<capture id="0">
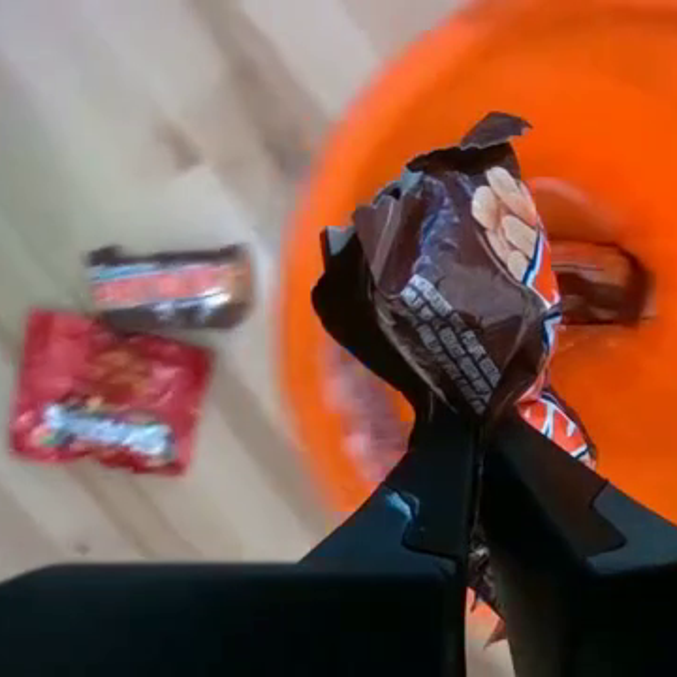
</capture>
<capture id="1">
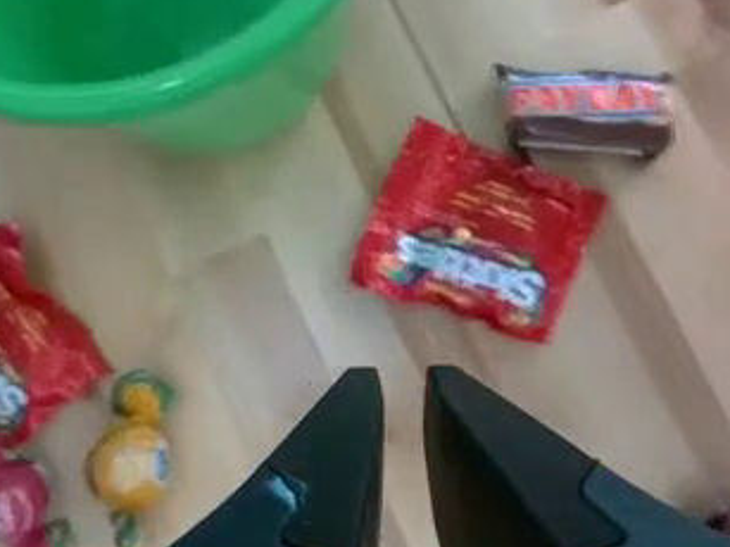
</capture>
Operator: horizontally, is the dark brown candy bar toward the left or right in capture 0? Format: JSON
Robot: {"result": "left"}
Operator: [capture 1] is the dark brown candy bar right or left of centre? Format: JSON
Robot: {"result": "right"}
